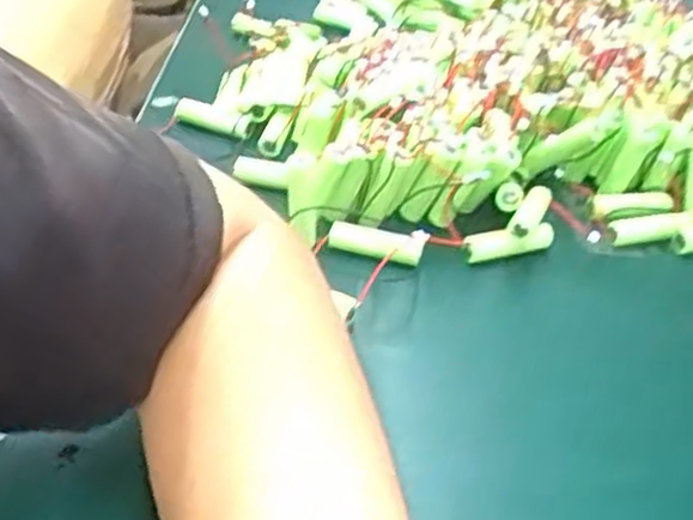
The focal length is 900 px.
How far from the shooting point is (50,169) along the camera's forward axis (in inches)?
9.65

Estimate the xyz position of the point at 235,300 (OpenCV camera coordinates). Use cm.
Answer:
(-3.7, 1.3, 29.9)

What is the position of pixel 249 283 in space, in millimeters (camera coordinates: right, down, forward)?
(-33, 8, 305)

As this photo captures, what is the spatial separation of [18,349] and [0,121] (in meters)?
0.063

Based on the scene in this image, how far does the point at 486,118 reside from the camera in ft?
1.668

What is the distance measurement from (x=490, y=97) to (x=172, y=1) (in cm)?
70.9

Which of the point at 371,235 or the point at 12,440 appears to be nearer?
the point at 12,440

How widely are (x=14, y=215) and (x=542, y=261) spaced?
323 millimetres

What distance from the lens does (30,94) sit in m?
0.243

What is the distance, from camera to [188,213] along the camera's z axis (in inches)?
11.53

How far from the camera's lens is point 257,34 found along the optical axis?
0.675 m

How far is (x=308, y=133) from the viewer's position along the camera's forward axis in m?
0.516

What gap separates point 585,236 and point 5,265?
0.343 m

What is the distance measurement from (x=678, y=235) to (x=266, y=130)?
249mm

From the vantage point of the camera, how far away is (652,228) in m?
0.512

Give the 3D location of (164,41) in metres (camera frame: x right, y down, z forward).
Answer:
(-0.199, -0.239, 0.982)

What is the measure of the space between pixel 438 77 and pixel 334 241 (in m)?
0.126

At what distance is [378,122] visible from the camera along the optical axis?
49.7 centimetres

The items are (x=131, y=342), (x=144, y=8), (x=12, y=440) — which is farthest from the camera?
(x=144, y=8)

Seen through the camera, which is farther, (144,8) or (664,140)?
(144,8)

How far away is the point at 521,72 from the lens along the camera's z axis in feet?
1.745

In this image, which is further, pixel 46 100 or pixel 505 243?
pixel 505 243

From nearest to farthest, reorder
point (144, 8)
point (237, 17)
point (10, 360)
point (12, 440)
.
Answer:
point (10, 360) → point (12, 440) → point (237, 17) → point (144, 8)
